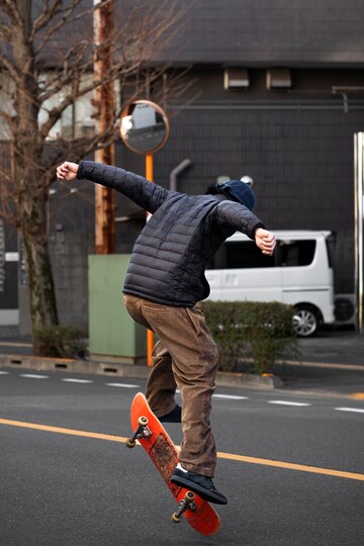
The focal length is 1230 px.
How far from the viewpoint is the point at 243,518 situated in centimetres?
628

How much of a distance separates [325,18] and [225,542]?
22.2 meters

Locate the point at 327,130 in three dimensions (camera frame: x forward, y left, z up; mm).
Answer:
(26492, -3118, 3053)

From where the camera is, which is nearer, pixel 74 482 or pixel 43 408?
pixel 74 482

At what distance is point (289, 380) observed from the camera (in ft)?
45.9

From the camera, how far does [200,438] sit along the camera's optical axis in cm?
567

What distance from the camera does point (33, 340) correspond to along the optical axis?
1730 centimetres

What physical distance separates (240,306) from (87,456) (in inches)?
235

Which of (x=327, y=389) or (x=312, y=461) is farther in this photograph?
(x=327, y=389)

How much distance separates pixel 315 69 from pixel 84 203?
5.99 meters

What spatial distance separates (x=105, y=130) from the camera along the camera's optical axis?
16.8 m

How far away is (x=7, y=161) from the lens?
82.4ft

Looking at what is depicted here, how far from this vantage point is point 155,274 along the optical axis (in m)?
5.75

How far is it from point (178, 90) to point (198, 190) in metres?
2.63

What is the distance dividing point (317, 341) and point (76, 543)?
15.9 m

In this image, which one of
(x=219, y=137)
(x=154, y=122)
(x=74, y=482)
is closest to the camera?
(x=74, y=482)

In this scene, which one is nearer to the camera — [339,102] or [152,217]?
[152,217]

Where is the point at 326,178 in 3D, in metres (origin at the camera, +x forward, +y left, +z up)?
(26.24, -3.07, 2.01)

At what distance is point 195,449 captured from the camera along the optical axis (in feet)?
18.6

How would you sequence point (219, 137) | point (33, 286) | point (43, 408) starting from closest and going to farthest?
point (43, 408) < point (33, 286) < point (219, 137)

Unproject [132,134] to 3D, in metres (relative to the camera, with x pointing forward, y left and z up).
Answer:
(15.06, 0.60, 1.69)

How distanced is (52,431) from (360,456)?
8.33ft

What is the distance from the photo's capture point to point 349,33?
87.7ft
